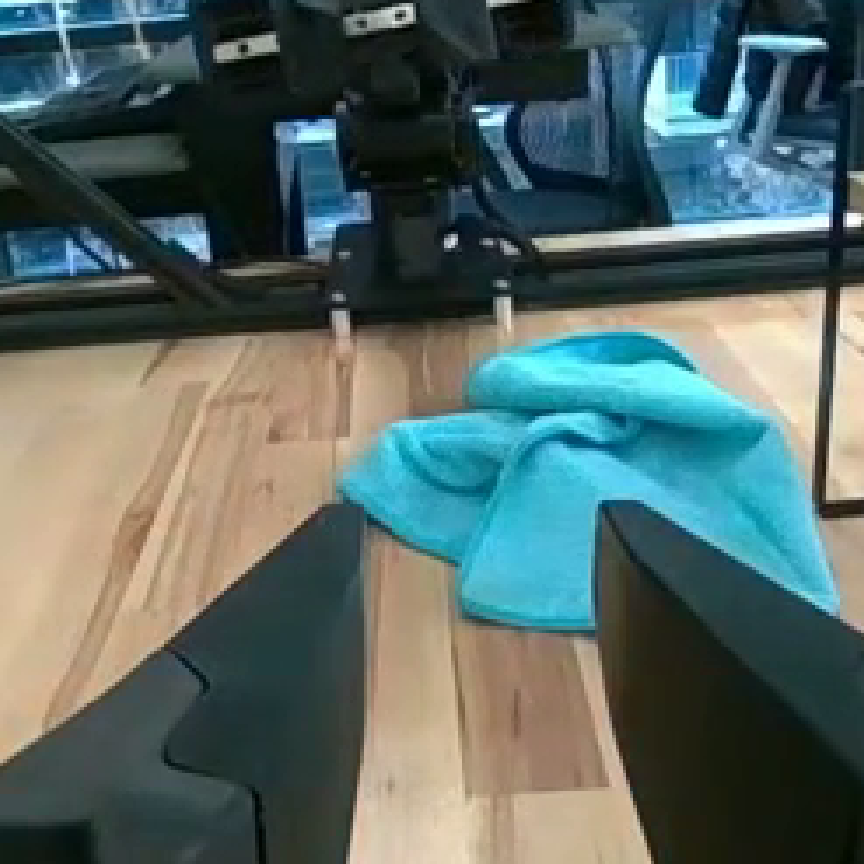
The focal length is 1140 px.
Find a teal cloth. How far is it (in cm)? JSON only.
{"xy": [599, 425], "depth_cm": 51.7}
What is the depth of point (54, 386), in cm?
71.8
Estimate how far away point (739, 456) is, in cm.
48.0
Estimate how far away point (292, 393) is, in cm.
67.1
